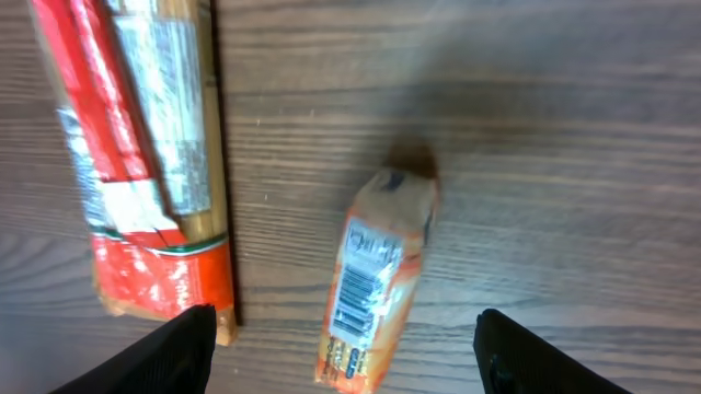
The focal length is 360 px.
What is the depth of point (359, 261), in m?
0.110
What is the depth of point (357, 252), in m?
0.110
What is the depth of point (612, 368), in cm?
15.1
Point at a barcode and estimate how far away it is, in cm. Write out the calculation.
Pixel: (353, 296)
Edge pixels: (336, 301), (372, 311)
Span in the image = sqrt((372 - 336)^2 + (311 - 301)^2) = 37 px
Real span ≈ 1.3 cm
Depth = focal length * real span / span in the image = 360 * 1.3 / 37 = 12.6 cm
